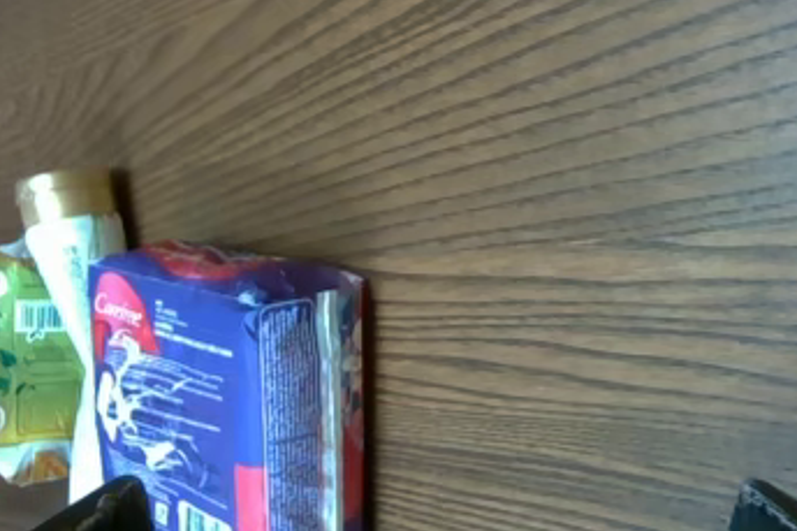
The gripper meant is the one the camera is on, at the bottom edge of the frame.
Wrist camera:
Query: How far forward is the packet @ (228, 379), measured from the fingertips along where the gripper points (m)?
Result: About 0.152 m.
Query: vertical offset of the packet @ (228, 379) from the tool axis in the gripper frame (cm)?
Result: Down by 8.4 cm.
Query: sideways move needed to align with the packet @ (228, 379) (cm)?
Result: Left by 7.5 cm.
